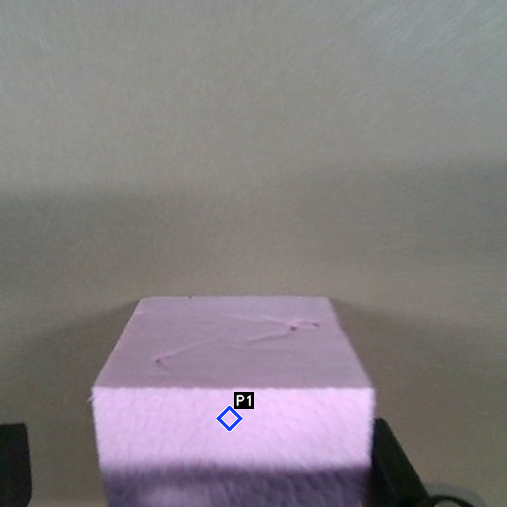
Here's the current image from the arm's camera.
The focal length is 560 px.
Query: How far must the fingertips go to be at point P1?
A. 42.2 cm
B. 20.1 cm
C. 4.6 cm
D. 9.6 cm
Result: C
